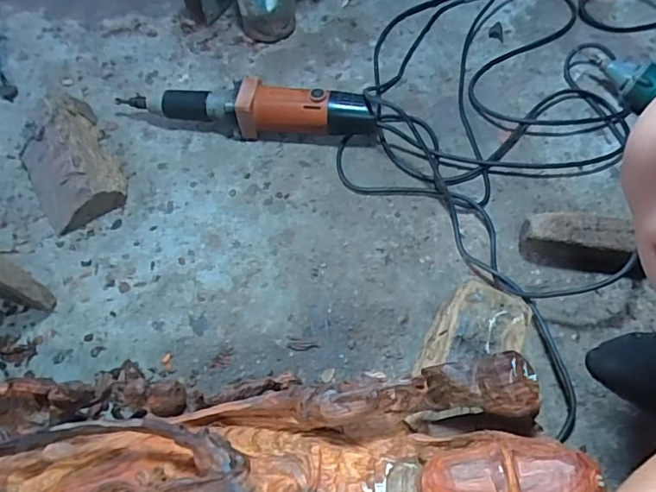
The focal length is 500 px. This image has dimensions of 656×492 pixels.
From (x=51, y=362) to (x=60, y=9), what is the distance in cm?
67.9

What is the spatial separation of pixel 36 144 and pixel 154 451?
570mm

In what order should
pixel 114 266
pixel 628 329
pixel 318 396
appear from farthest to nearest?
pixel 114 266, pixel 628 329, pixel 318 396

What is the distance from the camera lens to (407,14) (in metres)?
0.855

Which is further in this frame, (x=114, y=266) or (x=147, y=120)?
(x=147, y=120)

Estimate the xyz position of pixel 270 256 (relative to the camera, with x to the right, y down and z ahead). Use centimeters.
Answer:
(-7.4, 1.4, 64.5)

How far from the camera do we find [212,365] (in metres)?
0.579

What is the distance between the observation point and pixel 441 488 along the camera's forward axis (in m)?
0.299

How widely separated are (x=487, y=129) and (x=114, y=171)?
54.0 cm

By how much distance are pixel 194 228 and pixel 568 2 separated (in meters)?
0.712

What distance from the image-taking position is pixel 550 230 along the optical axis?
0.578m

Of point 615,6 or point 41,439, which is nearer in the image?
point 41,439

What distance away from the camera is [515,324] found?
0.472m

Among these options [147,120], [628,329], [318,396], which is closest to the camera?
[318,396]

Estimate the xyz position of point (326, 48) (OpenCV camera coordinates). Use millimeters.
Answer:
(-2, -330, 842)

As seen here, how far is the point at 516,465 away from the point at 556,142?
546 mm

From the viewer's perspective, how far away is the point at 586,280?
60.8 cm

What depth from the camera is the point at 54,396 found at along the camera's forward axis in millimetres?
430

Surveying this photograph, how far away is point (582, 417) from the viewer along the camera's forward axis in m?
0.534

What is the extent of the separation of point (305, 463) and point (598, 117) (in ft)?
2.138

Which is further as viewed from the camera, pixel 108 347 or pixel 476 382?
pixel 108 347

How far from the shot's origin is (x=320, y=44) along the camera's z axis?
2.792 ft

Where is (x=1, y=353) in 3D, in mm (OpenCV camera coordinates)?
(-394, 130, 607)
